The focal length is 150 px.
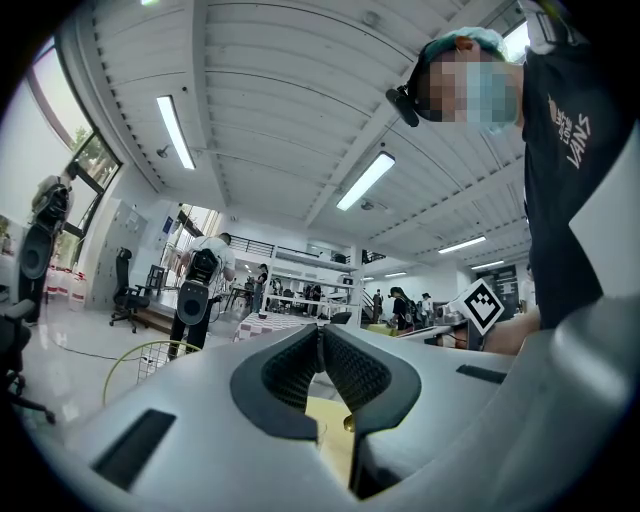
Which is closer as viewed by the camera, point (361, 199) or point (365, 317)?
point (361, 199)

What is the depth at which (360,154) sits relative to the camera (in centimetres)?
175.0

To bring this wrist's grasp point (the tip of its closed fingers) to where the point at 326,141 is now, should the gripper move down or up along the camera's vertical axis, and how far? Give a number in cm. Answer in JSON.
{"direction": "up", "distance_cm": 162.1}

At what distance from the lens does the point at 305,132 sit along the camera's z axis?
1707 mm

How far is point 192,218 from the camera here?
220.05 inches

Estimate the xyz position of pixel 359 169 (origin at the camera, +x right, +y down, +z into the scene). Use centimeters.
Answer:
(61.5, -137.7, 222.9)

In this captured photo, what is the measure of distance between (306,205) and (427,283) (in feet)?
16.948

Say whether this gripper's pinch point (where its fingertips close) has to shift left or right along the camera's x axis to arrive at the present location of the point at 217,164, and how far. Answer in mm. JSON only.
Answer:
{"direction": "left", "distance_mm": 1894}

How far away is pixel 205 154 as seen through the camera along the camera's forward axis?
5.853 feet

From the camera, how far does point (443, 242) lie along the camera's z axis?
3.969m

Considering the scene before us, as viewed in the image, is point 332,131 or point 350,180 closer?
point 332,131

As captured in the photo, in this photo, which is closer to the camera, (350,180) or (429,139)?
(429,139)

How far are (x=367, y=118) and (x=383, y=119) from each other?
24.9 centimetres

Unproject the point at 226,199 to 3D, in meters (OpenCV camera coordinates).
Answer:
(-2.288, -1.314, 3.168)

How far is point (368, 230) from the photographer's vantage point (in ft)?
13.879

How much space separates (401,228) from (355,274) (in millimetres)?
1710

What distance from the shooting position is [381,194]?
2714 millimetres

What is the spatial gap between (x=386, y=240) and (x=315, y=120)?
354.9cm

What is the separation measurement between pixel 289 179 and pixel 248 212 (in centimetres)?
165.6

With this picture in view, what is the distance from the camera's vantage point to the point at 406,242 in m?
4.409

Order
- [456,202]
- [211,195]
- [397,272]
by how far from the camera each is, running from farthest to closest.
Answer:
[397,272]
[211,195]
[456,202]

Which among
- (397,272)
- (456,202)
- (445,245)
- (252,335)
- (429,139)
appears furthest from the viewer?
(397,272)

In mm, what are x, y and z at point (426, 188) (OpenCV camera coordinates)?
(1903, -1192, 2294)

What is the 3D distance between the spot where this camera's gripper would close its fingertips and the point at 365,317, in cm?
757.3

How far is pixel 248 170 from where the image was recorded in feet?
8.033

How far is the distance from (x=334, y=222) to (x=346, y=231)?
581mm

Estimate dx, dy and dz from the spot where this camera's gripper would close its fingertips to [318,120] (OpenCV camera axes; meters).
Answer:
(-0.047, -1.729, 1.416)
